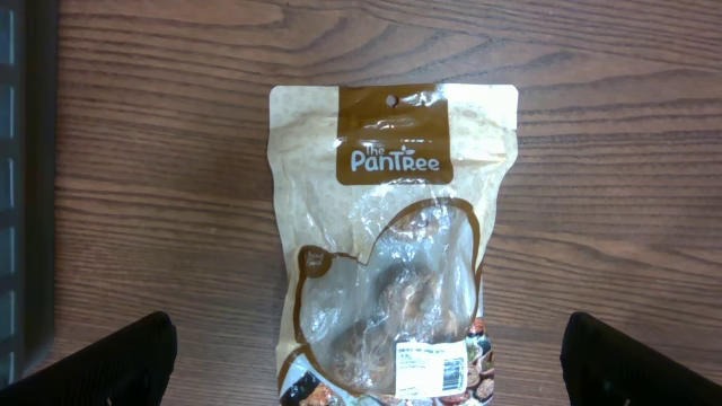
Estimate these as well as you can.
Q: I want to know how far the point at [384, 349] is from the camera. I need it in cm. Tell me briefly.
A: Estimated at 23.2 cm.
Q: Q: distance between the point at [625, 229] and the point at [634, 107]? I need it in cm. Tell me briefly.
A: My estimate is 8.3 cm.
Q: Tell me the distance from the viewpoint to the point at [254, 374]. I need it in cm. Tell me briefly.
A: It's about 26.1 cm away.
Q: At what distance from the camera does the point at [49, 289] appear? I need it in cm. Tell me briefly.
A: 23.7 cm or so.
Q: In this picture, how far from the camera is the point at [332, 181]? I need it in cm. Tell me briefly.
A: About 21.9 cm.
